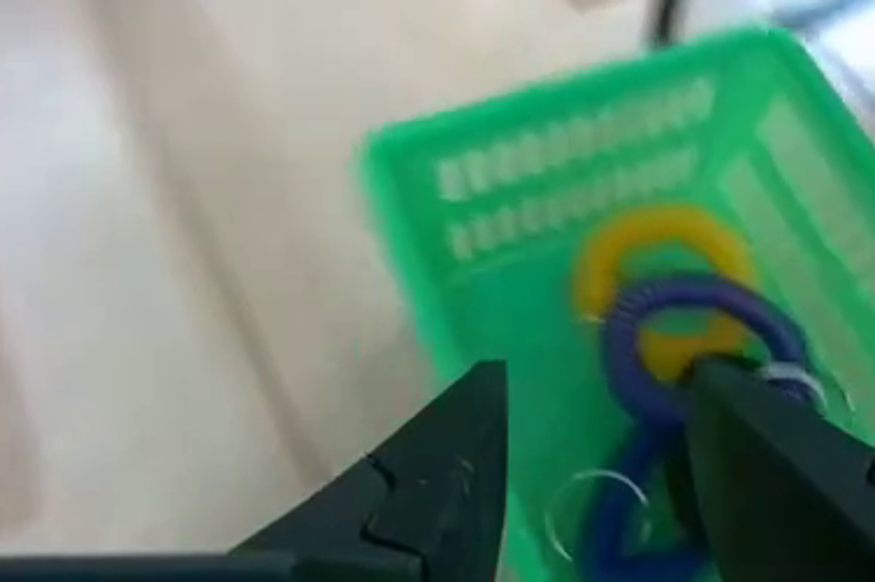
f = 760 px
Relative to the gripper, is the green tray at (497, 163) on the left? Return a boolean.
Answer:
true
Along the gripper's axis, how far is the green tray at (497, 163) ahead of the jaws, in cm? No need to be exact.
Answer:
9 cm
